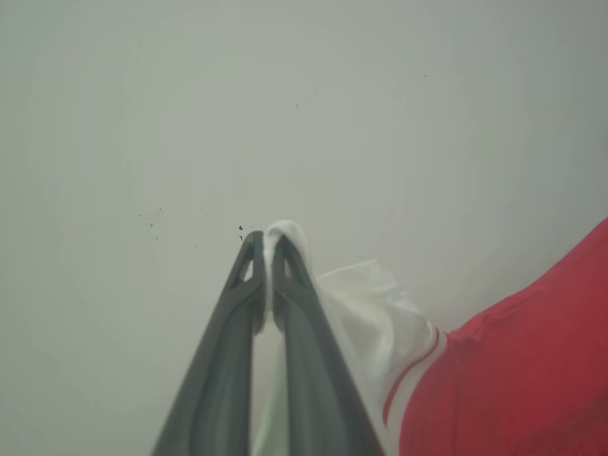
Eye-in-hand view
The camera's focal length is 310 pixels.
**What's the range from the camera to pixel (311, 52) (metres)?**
~0.381 m.

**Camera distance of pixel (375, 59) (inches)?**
~15.6 in.

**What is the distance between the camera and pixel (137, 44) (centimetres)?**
~34.1 cm.

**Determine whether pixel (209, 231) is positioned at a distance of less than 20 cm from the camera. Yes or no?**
No.

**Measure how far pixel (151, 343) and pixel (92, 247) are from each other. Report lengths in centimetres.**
~12.2 cm.

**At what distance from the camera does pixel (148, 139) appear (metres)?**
~0.344 m.

